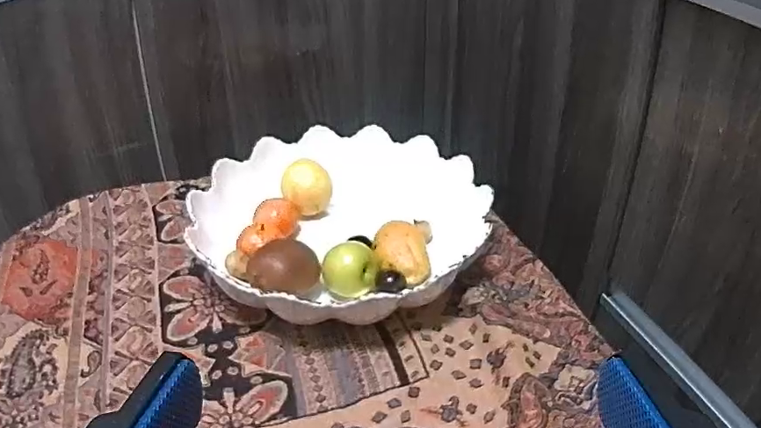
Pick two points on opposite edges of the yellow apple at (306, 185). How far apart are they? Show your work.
Actual size: about 6.0 cm
Endpoints: (287, 166), (327, 207)
Size in the image = sqrt((327 - 287)^2 + (207 - 166)^2) = 57 px
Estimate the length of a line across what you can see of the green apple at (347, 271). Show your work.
Actual size: about 4.9 cm
Endpoints: (323, 281), (376, 260)
Size in the image = sqrt((376 - 323)^2 + (281 - 260)^2) = 57 px
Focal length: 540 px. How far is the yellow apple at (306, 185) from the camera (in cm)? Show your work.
Distance = focal length * actual size / size in the image = 540 * 6.0 / 57 = 56.8 cm
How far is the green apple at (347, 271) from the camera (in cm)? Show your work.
Distance = focal length * actual size / size in the image = 540 * 4.9 / 57 = 46.4 cm
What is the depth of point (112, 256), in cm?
51.9
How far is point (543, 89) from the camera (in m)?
0.59
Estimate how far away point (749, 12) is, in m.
0.32
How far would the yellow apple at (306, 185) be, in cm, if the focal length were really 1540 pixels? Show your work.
Distance = focal length * actual size / size in the image = 1540 * 6.0 / 57 = 162.1 cm
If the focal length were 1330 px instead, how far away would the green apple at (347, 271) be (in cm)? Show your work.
Distance = focal length * actual size / size in the image = 1330 * 4.9 / 57 = 114.3 cm
